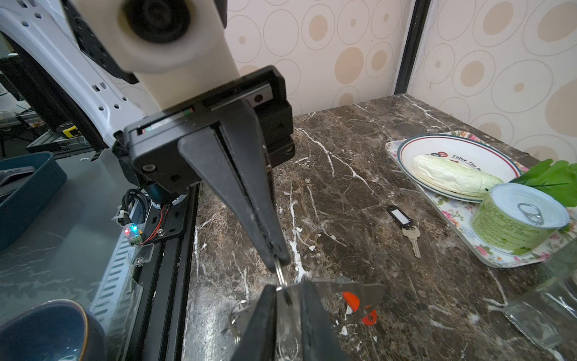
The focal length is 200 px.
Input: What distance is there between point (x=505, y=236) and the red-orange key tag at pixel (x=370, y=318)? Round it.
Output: approx. 21 cm
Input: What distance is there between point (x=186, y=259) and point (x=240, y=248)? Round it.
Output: approx. 9 cm
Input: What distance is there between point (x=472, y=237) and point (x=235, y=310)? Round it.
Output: approx. 36 cm
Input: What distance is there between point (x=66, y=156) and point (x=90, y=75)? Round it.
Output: approx. 50 cm
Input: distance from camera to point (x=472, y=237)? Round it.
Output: approx. 31 cm
